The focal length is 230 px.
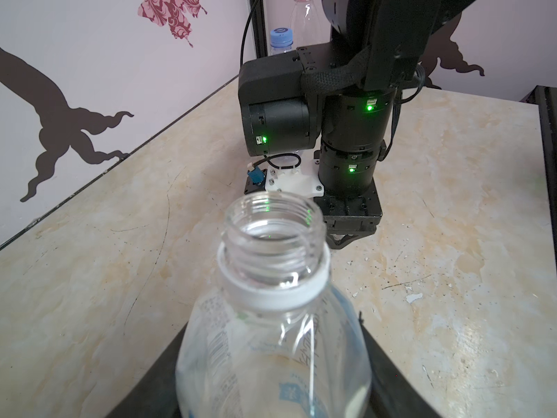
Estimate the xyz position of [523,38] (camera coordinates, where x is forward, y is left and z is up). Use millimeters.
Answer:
(500, -518, 338)

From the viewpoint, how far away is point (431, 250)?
0.32m

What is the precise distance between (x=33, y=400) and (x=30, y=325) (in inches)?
3.48

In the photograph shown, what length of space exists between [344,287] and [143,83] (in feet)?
1.89

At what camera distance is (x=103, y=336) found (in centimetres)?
27.8

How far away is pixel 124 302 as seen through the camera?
0.30m

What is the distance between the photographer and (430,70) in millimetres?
613

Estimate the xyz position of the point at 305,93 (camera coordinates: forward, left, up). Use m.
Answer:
(0.171, -0.019, 0.080)

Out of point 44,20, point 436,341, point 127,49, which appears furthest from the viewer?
point 127,49

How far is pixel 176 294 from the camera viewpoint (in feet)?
0.99

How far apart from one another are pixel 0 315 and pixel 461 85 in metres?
0.98

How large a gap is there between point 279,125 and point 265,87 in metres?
0.03

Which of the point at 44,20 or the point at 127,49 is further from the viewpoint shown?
the point at 127,49

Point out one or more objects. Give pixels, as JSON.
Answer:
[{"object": "bottle", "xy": [272, 325]}]

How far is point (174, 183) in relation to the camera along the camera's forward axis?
0.43 meters

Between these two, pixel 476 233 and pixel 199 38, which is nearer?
pixel 476 233

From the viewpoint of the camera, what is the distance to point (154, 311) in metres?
0.29

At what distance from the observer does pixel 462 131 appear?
0.46 m
